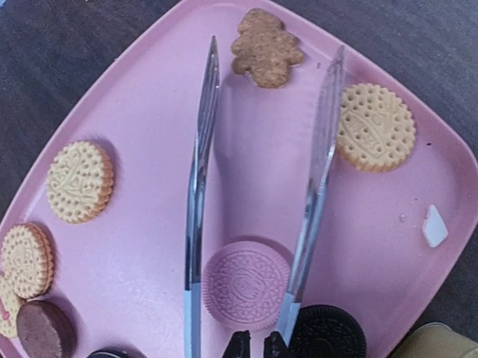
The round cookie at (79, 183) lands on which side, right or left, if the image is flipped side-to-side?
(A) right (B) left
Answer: (A) right
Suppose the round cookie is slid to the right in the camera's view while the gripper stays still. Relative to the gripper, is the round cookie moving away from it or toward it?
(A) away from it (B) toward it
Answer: (B) toward it
